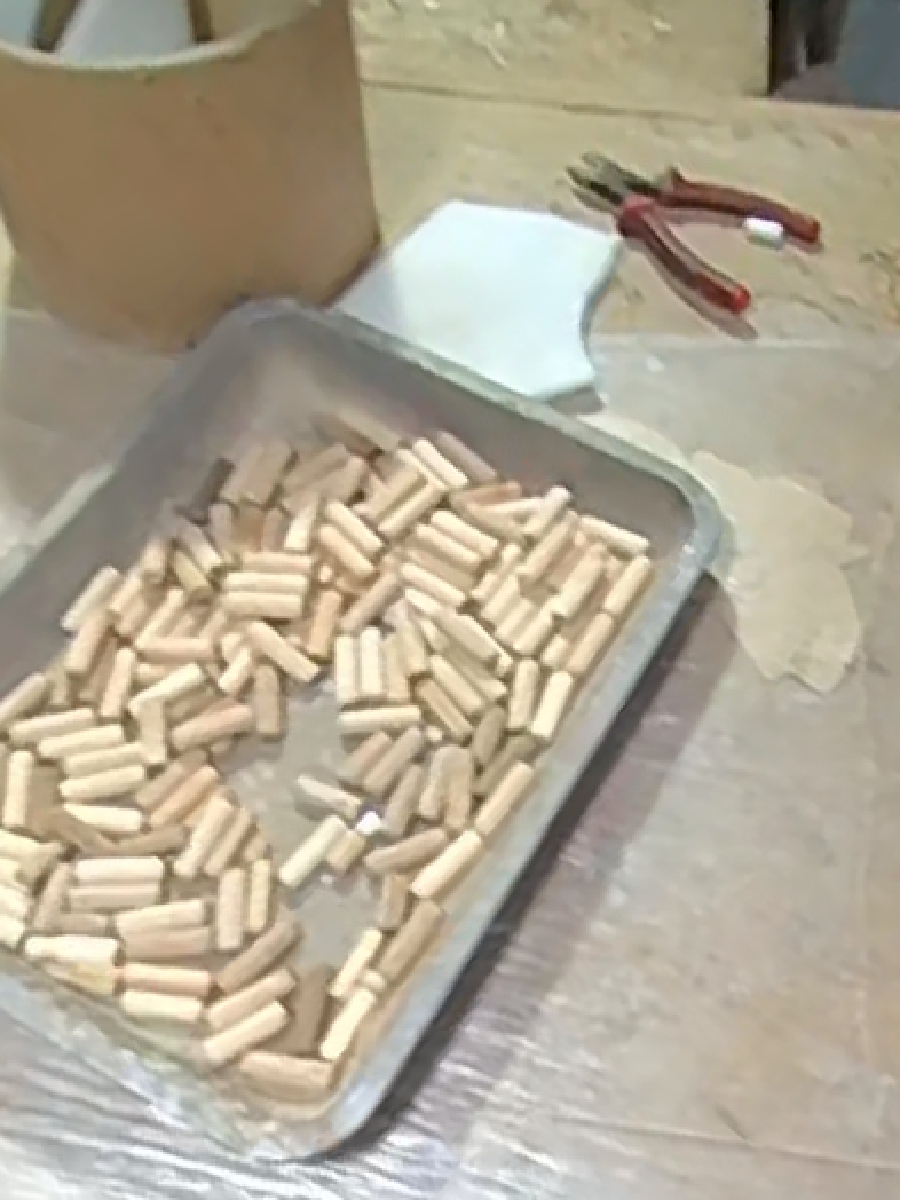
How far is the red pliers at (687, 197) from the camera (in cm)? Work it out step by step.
Opposite edges: (580, 160), (819, 246)
Physical size across the line of sight ~ 15.3 cm
Size in the image = sqrt((819 - 580)**2 + (246 - 160)**2) = 254 px
Focal length ~ 1500 px
Depth = focal length * physical size / size in the image = 1500 * 15.3 / 254 = 90.4 cm
